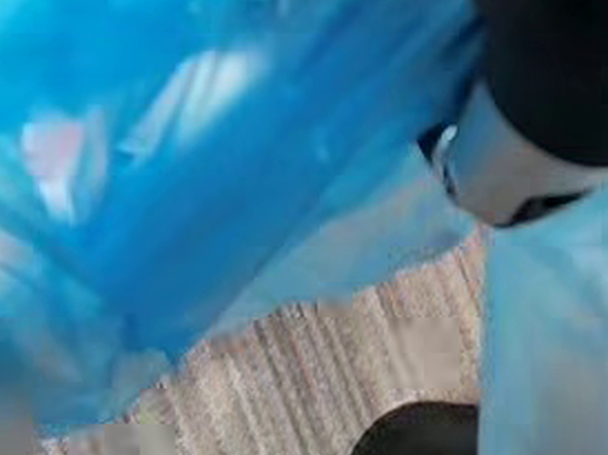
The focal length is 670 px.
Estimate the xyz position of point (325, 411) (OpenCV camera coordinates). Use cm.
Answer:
(2.3, 16.4, 62.4)

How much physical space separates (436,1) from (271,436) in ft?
1.871

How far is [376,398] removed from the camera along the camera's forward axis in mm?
642

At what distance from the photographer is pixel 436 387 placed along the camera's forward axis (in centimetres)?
66.5

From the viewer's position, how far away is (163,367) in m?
0.122

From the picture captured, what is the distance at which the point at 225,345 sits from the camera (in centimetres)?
60.2

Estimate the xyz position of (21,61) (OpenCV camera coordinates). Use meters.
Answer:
(-0.033, -0.020, 0.084)

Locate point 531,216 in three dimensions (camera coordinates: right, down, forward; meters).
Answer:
(0.035, -0.002, 0.098)

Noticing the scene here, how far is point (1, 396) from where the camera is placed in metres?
0.103

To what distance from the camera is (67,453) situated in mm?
555

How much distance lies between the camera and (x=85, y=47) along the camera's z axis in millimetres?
81

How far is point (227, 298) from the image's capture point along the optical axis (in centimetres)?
11.0

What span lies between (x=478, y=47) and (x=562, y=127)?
0.048 ft

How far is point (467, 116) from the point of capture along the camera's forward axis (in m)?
0.083
